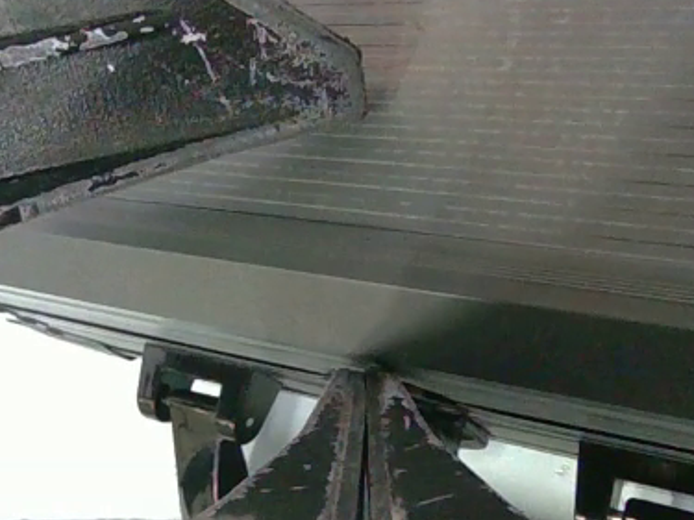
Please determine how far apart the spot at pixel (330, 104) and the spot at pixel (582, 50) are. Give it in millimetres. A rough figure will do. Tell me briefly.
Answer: Roughly 45 mm.
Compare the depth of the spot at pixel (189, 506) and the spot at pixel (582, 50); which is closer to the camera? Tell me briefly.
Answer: The spot at pixel (582, 50).
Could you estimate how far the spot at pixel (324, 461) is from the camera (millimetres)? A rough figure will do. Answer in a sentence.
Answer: The depth is 97 mm.
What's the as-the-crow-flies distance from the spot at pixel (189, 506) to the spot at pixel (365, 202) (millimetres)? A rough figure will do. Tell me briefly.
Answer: Around 123 mm.
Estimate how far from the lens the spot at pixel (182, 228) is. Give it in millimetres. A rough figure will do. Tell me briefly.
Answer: Somewhere near 160 mm.
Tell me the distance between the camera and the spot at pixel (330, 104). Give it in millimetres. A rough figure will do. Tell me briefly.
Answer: Close to 141 mm.
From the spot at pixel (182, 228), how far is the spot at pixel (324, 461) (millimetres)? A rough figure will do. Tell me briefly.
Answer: About 76 mm apart.
